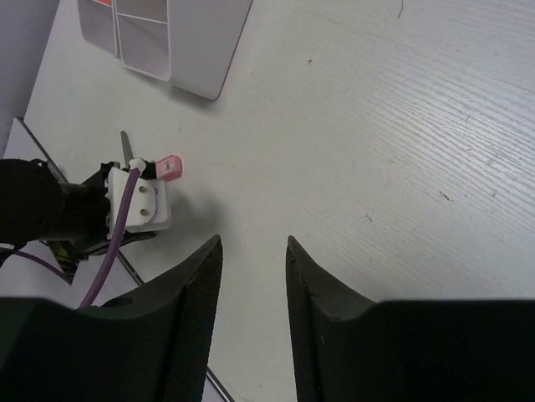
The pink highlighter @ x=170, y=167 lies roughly 28.8 centimeters from the fingertips.
